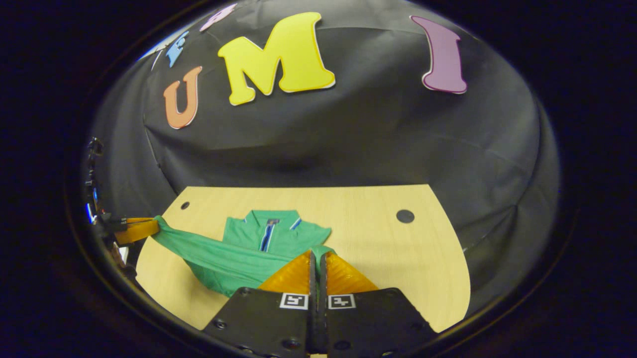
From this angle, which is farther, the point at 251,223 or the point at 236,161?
the point at 236,161

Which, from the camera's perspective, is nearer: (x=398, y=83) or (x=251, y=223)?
(x=398, y=83)

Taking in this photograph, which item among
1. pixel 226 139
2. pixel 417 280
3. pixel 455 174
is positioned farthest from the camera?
pixel 226 139

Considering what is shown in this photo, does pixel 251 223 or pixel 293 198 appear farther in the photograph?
pixel 293 198

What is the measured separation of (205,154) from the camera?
1.791ft

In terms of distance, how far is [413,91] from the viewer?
28.1cm

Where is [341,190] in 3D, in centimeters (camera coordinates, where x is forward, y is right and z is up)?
(52.5, 7.2, -2.9)

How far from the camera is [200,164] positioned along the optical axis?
1.966ft

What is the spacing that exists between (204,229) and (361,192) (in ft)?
1.807

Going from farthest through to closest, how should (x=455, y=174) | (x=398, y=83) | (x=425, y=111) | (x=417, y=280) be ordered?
(x=455, y=174) → (x=425, y=111) → (x=398, y=83) → (x=417, y=280)

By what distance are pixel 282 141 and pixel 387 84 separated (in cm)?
35.3

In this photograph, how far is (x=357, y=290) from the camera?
0.075 meters

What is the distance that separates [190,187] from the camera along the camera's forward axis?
649 millimetres

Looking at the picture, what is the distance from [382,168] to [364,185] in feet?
0.331

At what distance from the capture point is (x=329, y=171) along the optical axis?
528 millimetres

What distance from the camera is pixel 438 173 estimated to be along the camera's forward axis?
43.8 centimetres

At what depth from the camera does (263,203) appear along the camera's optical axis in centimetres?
50.8

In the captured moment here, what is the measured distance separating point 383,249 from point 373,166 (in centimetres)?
28.8

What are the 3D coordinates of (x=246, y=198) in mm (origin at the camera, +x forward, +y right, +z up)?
(534, -269, -65)

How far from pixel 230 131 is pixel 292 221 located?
0.399 m

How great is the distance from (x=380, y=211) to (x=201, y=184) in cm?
87.6

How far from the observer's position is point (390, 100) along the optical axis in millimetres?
321

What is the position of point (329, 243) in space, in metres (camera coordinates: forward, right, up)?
(0.361, 0.022, -0.167)
